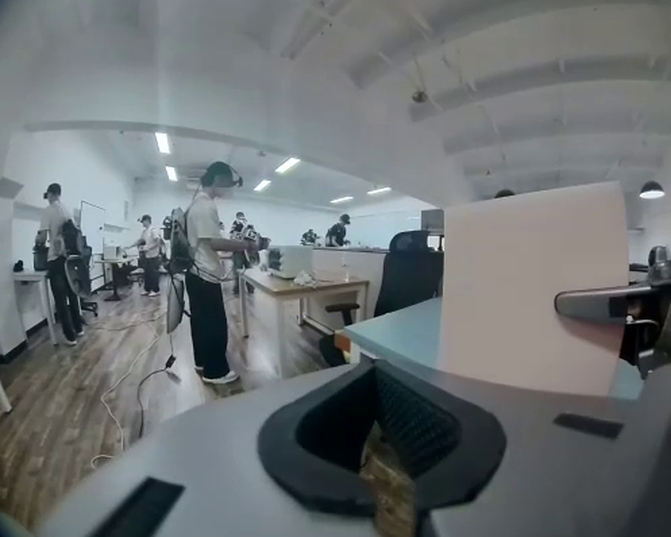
Query: So how far is the surface at (x=243, y=340) from the surface at (x=301, y=114) in centimetres?
Result: 278
Query: Taking depth into account, what's the distance between the surface at (x=332, y=257) and the surface at (x=401, y=119) in centimetres?
Result: 293
Query: camera to the surface at (x=488, y=151) distance pls
I need it in centimetres.
Result: 319
Query: Let me know the depth of the surface at (x=301, y=114). I need it in centimetres.
Result: 222
Query: From where the camera stands, is the surface at (x=243, y=340) or the surface at (x=401, y=119) closer?
Result: surface at (x=243, y=340)
